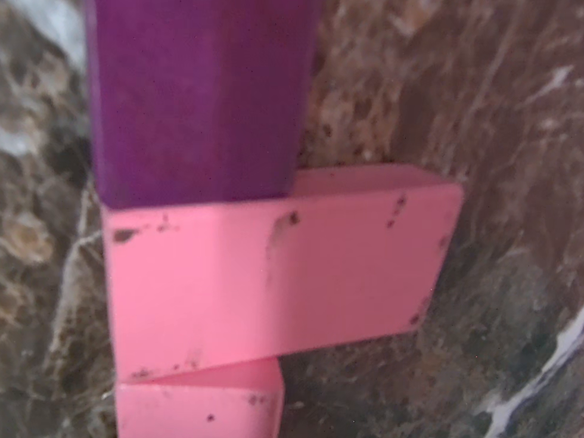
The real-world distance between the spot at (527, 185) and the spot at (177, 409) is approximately 93 mm.
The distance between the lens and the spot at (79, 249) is 63 mm.
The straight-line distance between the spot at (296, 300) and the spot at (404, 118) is 40 mm.
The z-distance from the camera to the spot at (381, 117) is 84 mm.
